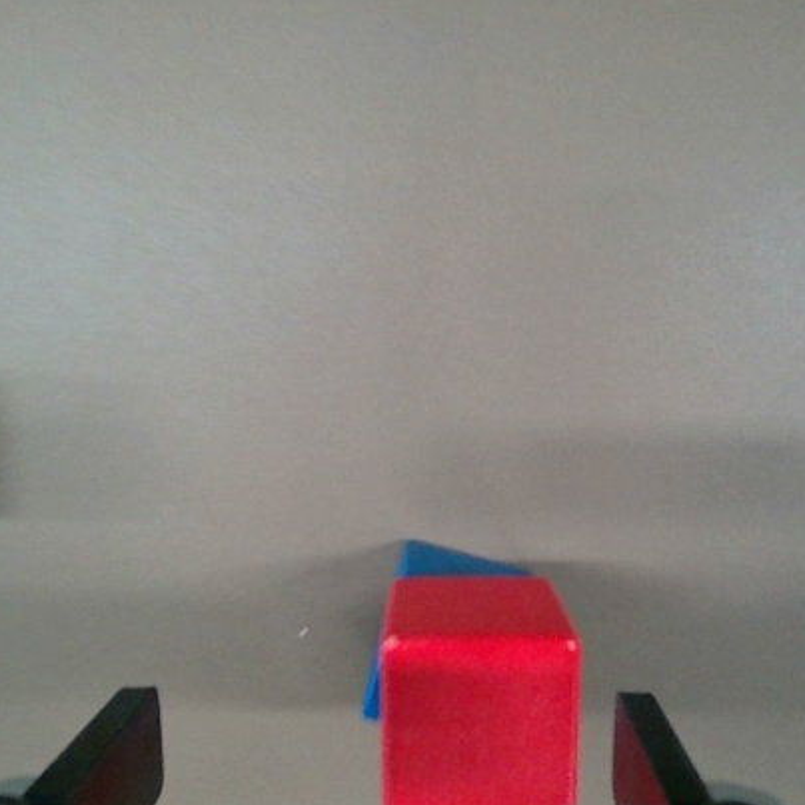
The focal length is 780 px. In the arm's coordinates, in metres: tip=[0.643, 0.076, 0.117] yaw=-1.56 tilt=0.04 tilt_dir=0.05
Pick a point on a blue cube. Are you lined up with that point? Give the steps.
Blue cube: pixel (436, 558)
Where the gripper would land: (401, 668)
Offset right in the image ≈ 0.008 m
Offset up in the image ≈ 0.004 m
Image right, in the arm's axes = (cos(yaw), sin(yaw)) = (cos(-1.56), sin(-1.56)) = (0.011, -1.000)
Image up, in the arm's axes = (-sin(yaw), cos(yaw)) = (1.000, 0.011)
Move = offset right × image right + offset up × image up = 0.008 × (0.011, -1.000) + 0.004 × (1.000, 0.011) = (0.004, -0.008) m
Goal = tip + move = (0.643, 0.076) + (0.004, -0.008) = (0.647, 0.068) m
Distance to move = √(0.004² + (-0.008)²) = 0.009 m
Lined up (within 0.02 m)? 0.009 < 0.02, so yes
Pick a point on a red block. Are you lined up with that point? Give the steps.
Red block: pixel (478, 724)
Where the gripper would land: (401, 668)
Offset right in the image ≈ 0.018 m
Offset up in the image ≈ -0.014 m
Image right, in the arm's axes = (cos(yaw), sin(yaw)) = (cos(-1.56), sin(-1.56)) = (0.011, -1.000)
Image up, in the arm's axes = (-sin(yaw), cos(yaw)) = (1.000, 0.011)
Move = offset right × image right + offset up × image up = 0.018 × (0.011, -1.000) + (-0.014) × (1.000, 0.011) = (-0.014, -0.018) m
Goal = tip + move = (0.643, 0.076) + (-0.014, -0.018) = (0.629, 0.058) m
Distance to move = √((-0.014)² + (-0.018)²) = 0.023 m
Lined up (within 0.02 m)? 0.023 ≥ 0.02, so no
